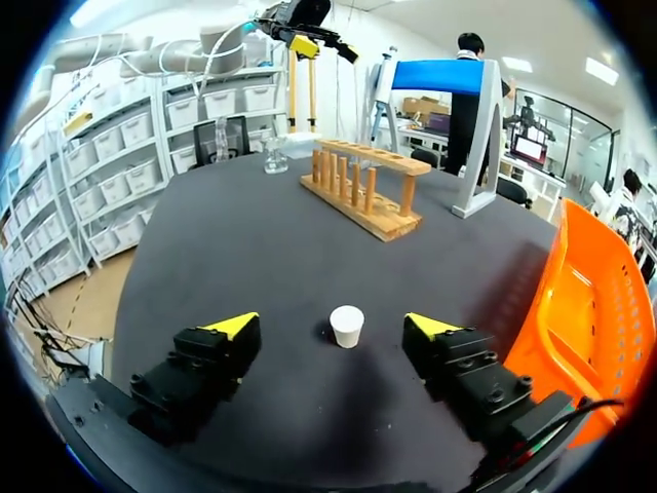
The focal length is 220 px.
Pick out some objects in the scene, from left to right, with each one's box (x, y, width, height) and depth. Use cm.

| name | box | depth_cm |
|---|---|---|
| white storage bin | [166, 97, 32, 31] | 122.1 |
| white storage bin | [171, 146, 25, 28] | 139.9 |
| white storage bin | [203, 89, 33, 29] | 135.9 |
| white storage bin | [243, 84, 33, 28] | 149.3 |
| wooden test tube rack | [301, 140, 130, 101] | 28.7 |
| white rubber stopper | [330, 305, 34, 43] | 12.7 |
| black office chair | [411, 149, 27, 19] | 166.6 |

